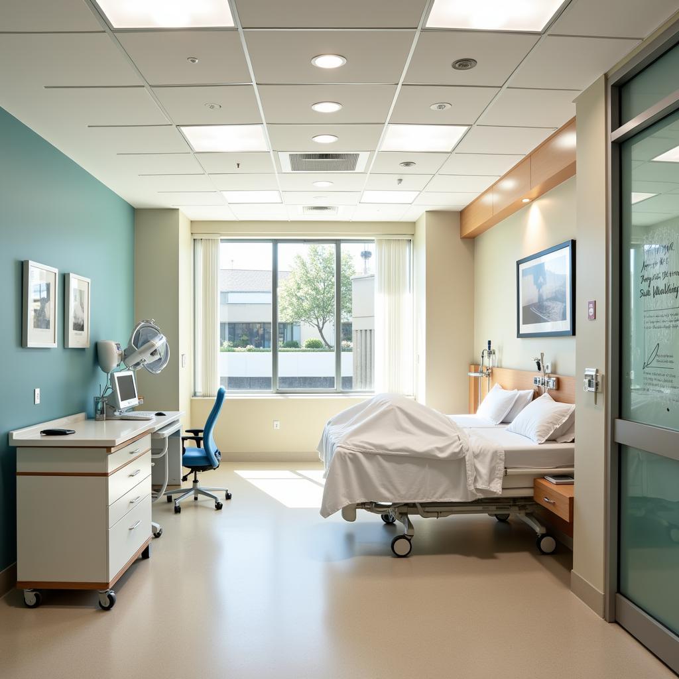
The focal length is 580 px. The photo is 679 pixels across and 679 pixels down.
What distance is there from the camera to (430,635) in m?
2.83

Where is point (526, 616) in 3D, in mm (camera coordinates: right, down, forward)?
(970, 1438, 3035)

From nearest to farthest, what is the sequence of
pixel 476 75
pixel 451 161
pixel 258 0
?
pixel 258 0 < pixel 476 75 < pixel 451 161

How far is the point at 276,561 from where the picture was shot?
3.78m

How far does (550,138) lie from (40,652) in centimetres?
431

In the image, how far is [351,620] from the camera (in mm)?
2975

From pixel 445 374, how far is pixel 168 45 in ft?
14.9

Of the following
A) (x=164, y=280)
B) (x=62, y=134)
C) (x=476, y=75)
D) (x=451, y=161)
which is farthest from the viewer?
(x=164, y=280)

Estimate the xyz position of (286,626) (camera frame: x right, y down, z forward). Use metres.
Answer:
(-0.26, 1.43, 2.90)

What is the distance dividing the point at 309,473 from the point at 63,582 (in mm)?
3409

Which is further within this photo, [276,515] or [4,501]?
[276,515]

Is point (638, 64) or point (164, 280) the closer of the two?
point (638, 64)

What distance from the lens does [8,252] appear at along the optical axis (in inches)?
138

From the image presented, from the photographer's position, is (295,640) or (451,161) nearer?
(295,640)

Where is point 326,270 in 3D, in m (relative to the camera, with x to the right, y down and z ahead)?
(-0.16, -0.87, 7.36)

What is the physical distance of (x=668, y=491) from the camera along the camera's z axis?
8.45 feet

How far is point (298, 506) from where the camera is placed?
5.07 meters

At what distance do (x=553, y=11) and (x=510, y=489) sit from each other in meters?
2.77

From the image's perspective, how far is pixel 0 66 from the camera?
2963 mm

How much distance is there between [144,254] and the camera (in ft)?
20.6

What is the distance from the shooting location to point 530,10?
257cm

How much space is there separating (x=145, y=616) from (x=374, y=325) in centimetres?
471

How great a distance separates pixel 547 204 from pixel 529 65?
180cm
